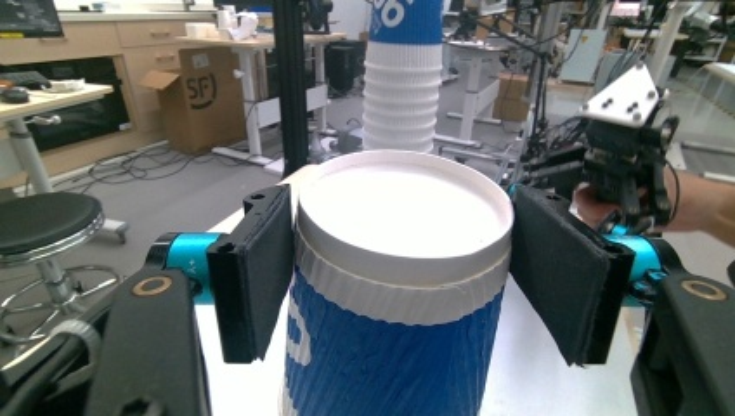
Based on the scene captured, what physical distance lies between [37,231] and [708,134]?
14.749 feet

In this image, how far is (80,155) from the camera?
2266mm

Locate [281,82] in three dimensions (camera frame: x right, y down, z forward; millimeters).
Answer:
(-325, -473, 1418)

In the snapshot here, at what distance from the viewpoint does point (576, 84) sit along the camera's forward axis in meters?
4.942

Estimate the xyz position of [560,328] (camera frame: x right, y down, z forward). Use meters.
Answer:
(0.041, 0.026, 0.079)

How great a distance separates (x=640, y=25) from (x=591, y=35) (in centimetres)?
80.4

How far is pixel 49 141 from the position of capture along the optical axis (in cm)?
213.0

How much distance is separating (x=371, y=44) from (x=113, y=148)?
2.663 m

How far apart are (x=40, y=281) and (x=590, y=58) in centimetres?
561.3

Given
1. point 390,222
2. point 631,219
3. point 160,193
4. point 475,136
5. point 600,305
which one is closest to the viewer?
point 600,305

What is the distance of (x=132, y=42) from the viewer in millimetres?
2391

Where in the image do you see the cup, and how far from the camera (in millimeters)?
[403,293], 78 millimeters

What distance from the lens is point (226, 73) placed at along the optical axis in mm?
2492

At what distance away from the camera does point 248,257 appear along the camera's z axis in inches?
2.84

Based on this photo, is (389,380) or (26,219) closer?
(389,380)

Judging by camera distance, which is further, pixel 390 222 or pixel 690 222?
pixel 690 222

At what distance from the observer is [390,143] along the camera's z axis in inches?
15.01

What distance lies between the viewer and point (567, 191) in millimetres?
374
